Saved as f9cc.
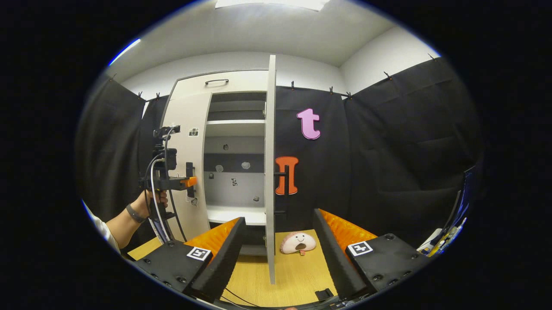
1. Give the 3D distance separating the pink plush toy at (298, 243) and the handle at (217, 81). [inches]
About 34.0 inches apart.
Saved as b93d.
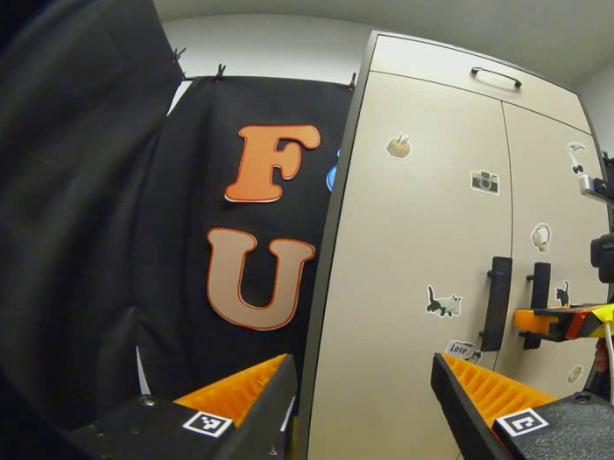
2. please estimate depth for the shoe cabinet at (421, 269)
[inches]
Maybe 13.4 inches.
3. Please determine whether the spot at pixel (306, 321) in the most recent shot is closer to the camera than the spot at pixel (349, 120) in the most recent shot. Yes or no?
No.
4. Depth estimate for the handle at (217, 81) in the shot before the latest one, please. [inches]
Close to 15.5 inches.
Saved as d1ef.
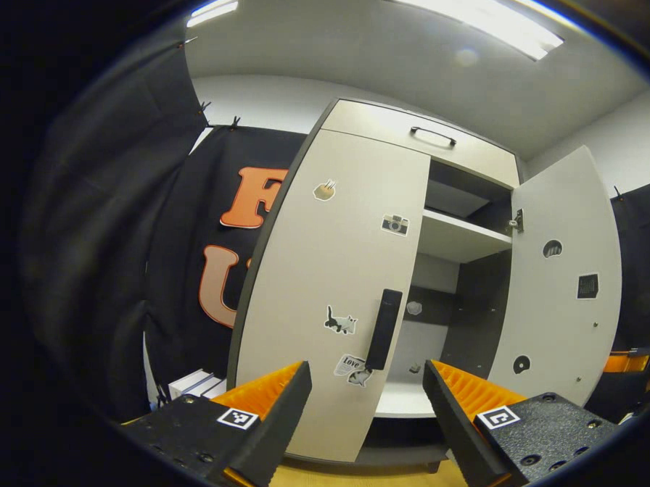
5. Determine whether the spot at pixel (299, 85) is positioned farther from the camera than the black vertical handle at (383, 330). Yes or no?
Yes.
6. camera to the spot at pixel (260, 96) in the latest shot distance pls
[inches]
56.5 inches or so.
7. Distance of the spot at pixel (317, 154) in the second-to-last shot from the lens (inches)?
34.2 inches or so.
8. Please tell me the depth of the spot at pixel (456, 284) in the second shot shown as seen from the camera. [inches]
Depth: 13.0 inches.
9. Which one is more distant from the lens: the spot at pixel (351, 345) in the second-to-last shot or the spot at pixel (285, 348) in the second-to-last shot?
The spot at pixel (285, 348) in the second-to-last shot.
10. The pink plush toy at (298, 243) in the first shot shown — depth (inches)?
About 21.5 inches.
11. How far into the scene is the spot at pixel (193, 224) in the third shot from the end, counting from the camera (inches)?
Depth: 14.0 inches.
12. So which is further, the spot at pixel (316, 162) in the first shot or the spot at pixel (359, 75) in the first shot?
The spot at pixel (359, 75) in the first shot is more distant.
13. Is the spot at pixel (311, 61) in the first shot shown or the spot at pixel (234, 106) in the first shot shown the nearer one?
That's the spot at pixel (234, 106) in the first shot shown.
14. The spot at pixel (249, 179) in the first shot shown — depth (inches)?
Looks like 25.7 inches.
